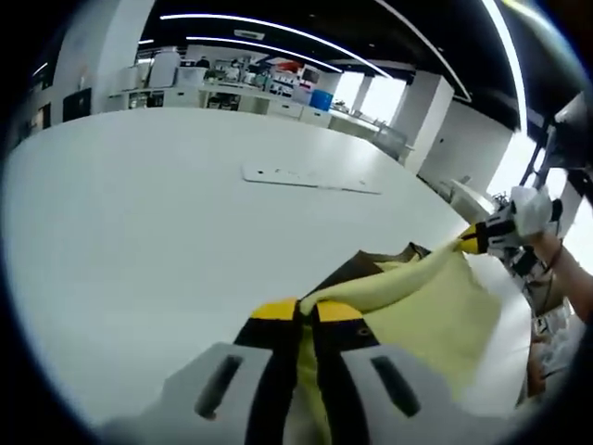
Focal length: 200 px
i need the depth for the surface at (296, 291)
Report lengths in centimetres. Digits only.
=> 16.4
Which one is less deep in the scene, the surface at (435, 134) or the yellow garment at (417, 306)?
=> yellow garment at (417, 306)
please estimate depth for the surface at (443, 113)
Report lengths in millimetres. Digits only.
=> 3046
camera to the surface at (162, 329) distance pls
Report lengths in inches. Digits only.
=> 3.7
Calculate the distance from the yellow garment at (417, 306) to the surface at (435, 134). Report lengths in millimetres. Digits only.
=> 4726
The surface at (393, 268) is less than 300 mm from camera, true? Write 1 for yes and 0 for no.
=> 1
